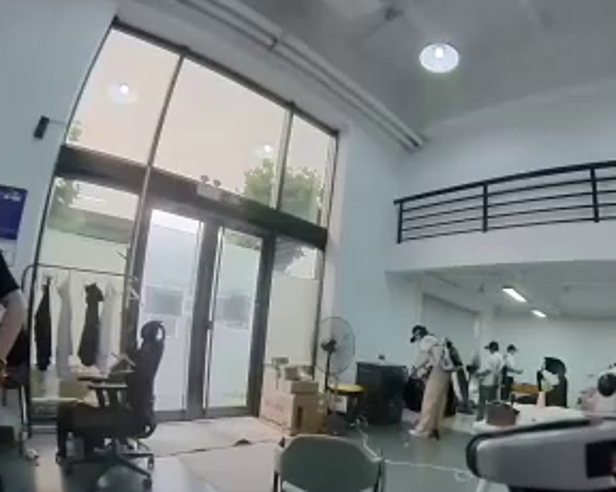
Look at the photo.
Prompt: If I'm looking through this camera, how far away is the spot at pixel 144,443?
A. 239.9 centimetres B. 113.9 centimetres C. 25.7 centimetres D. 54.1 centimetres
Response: A

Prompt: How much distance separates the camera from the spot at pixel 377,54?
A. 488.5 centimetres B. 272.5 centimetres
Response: A

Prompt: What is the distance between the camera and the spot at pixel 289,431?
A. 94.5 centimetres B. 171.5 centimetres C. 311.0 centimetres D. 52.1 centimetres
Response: C

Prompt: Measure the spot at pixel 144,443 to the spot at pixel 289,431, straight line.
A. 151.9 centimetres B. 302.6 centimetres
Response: A

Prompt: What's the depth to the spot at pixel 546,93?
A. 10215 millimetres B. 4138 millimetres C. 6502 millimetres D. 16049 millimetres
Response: B

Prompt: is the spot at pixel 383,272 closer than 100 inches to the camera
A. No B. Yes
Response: A

